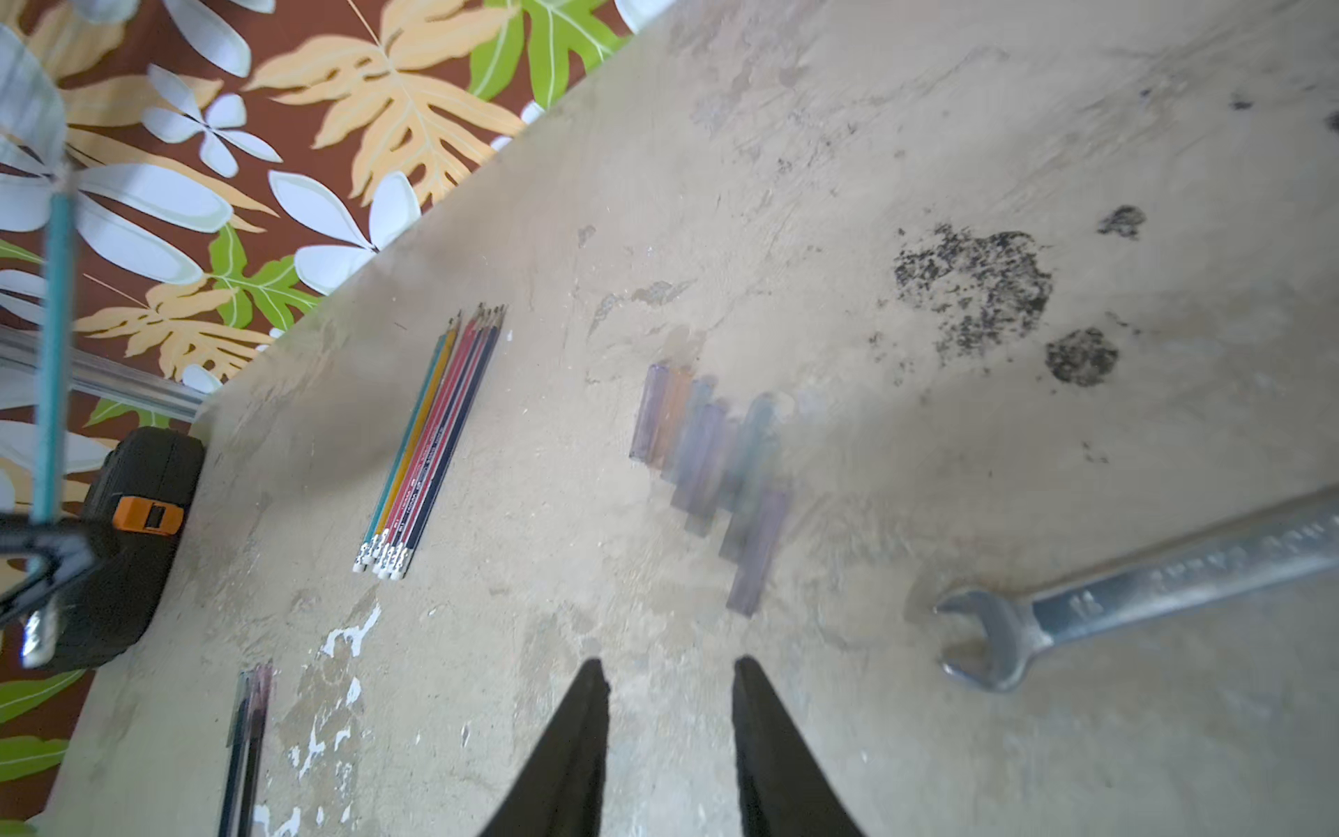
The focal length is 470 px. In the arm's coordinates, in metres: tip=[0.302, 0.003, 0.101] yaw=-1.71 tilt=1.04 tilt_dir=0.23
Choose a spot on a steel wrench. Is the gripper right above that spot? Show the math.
Steel wrench: at (1131, 586)
Spot straight below the gripper: (804, 683)
Gap right in the image ~ 0.095 m
Gap up in the image ~ 0.023 m
Image right, in the arm's axes = (cos(yaw), sin(yaw)) = (cos(-1.71), sin(-1.71)) = (-0.139, -0.990)
Image up, in the arm's axes = (-sin(yaw), cos(yaw)) = (0.990, -0.139)
Move = gap right * image right + gap up * image up = 0.095 * (-0.139, -0.990) + 0.023 * (0.990, -0.139) = (0.010, -0.097) m
New position = tip + move = (0.302, 0.003) + (0.010, -0.097) = (0.312, -0.094) m
Length of the move = sqrt(0.010**2 + (-0.097)**2) = 0.098 m
Lined up (within 0.02 m)? 0.098 >= 0.02, so no
